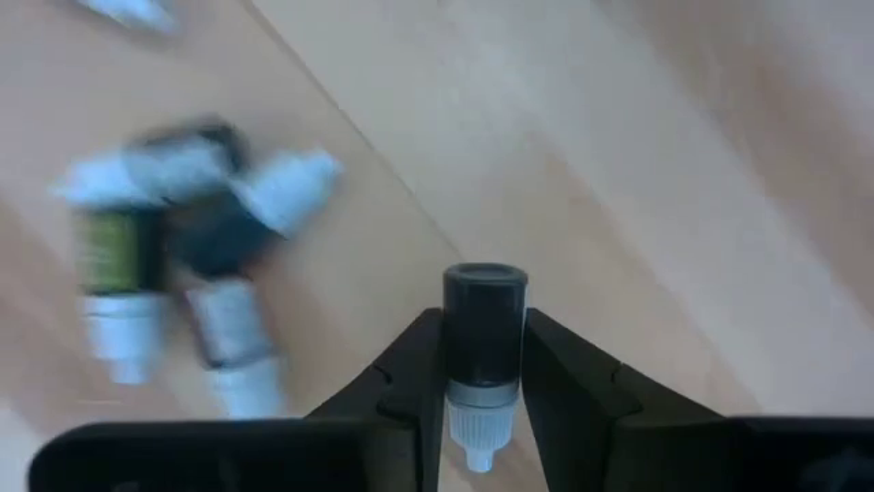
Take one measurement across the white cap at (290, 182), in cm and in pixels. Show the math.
Actual size ≈ 2.6 cm
Edge pixels: (256, 215), (324, 152)
Size in the image = √((324 - 256)² + (215 - 152)²) = 93 px
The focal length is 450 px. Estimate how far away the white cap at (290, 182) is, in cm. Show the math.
Depth = focal length × actual size / size in the image = 450 × 2.6 / 93 = 12.6 cm
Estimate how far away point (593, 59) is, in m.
0.14
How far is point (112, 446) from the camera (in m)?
0.04
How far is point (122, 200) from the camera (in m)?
0.12
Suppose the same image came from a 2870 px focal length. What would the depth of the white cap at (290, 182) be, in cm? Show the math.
Depth = focal length × actual size / size in the image = 2870 × 2.6 / 93 = 80.2 cm
